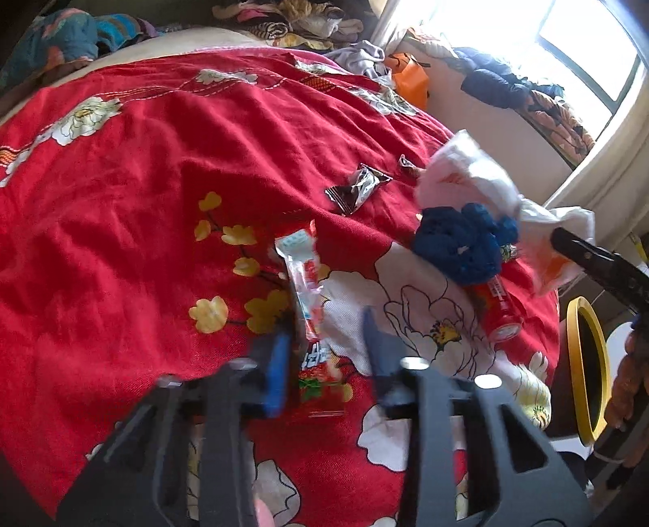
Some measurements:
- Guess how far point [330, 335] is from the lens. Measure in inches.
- ~4.9in
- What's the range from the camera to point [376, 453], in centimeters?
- ~9.9cm
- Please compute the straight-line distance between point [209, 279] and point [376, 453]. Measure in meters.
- ~0.131m
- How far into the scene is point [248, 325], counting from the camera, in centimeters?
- ~11.7cm
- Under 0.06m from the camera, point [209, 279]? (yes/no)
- no
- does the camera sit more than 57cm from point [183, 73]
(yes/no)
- no
